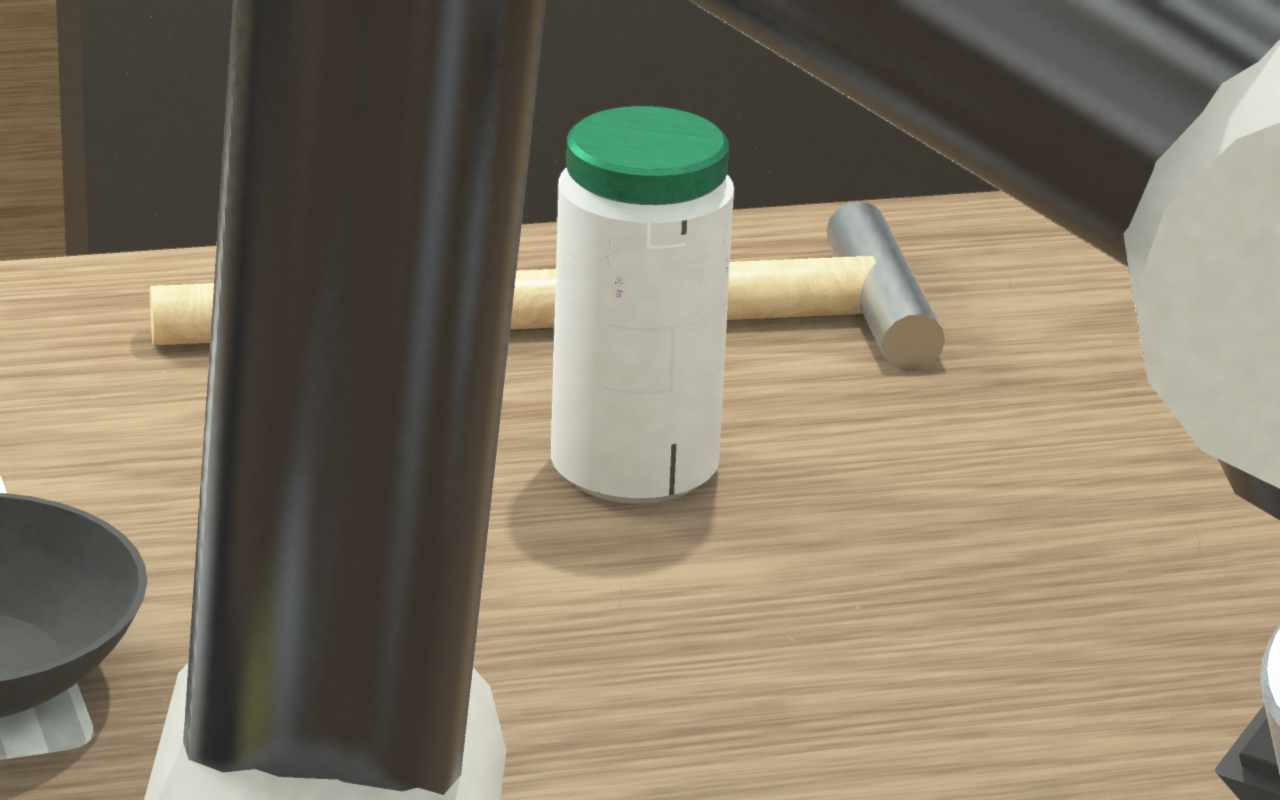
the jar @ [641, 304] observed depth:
1.42 m
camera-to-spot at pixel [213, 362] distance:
0.96 m
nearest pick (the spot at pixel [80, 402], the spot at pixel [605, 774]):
The spot at pixel [605, 774]
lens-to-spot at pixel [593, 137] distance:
1.42 m
